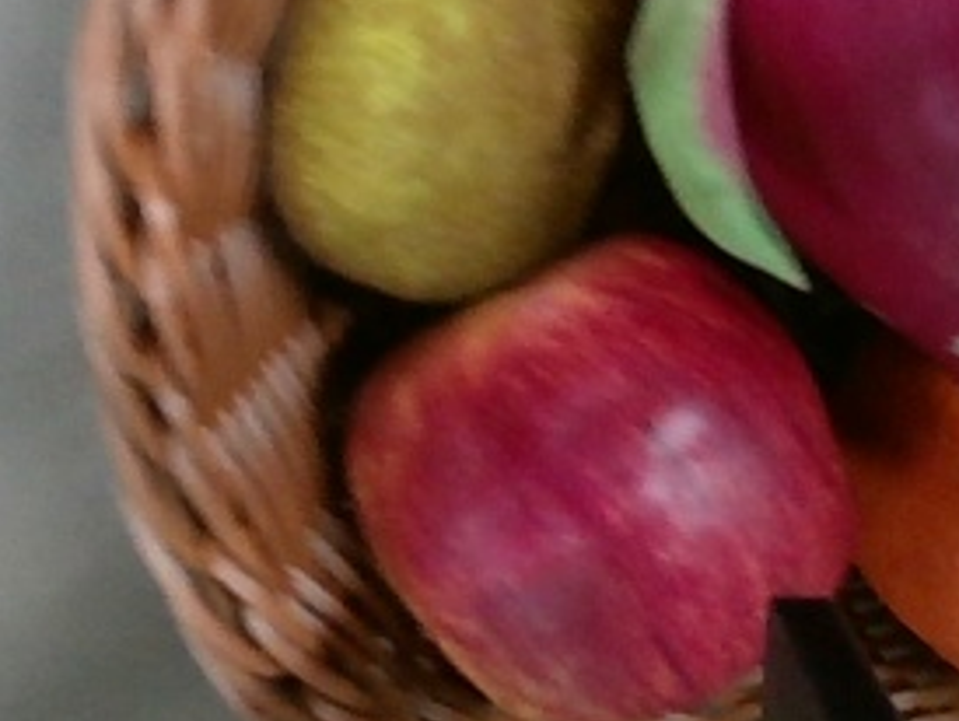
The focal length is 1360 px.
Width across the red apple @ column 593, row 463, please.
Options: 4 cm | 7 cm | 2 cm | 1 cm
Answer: 7 cm
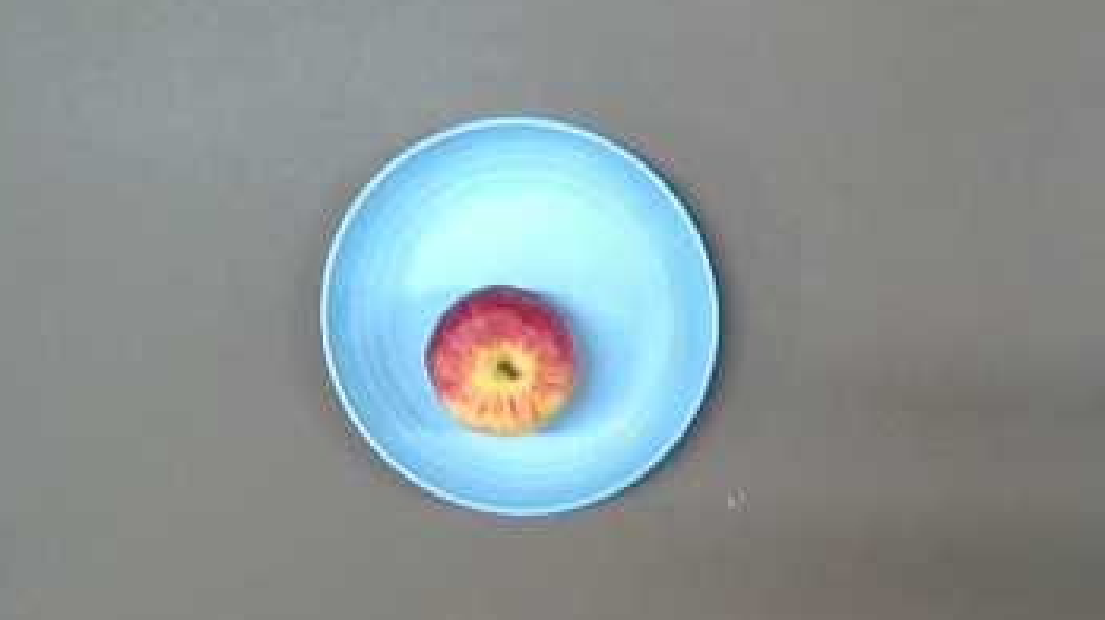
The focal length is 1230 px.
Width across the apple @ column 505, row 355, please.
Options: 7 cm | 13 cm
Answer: 7 cm
